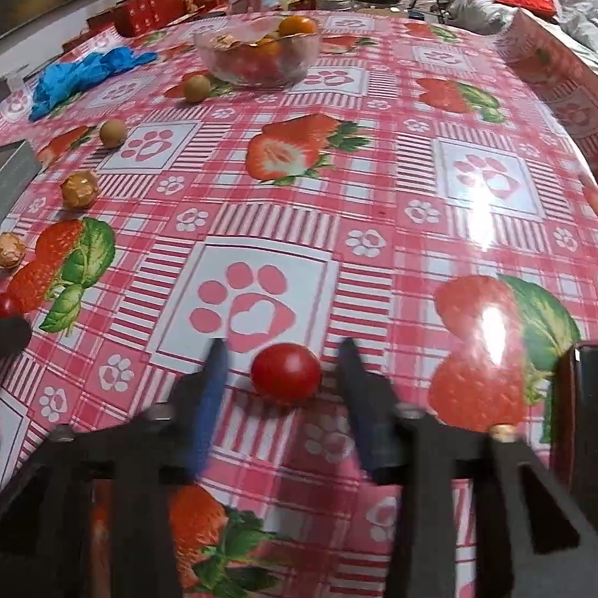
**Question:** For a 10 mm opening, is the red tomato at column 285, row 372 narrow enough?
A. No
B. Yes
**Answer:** A. No

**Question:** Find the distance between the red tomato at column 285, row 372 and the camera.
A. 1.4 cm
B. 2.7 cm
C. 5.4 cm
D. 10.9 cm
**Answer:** D. 10.9 cm

